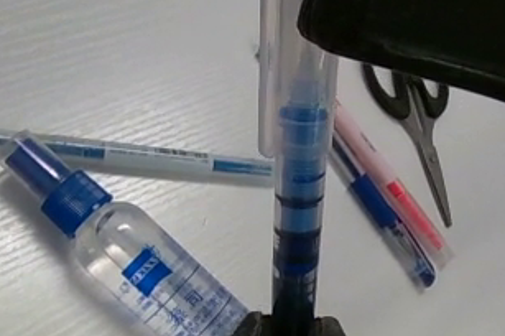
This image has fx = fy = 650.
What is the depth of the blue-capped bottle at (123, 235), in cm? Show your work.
Real size ~ 3.0 cm
Edge pixels: (89, 272), (144, 213)
Size in the image = sqrt((144 - 89)**2 + (272 - 213)**2) = 81 px
Depth = focal length * real size / size in the image = 650 * 3.0 / 81 = 24.1 cm
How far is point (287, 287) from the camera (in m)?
0.134
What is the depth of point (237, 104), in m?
0.316
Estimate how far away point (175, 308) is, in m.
0.244
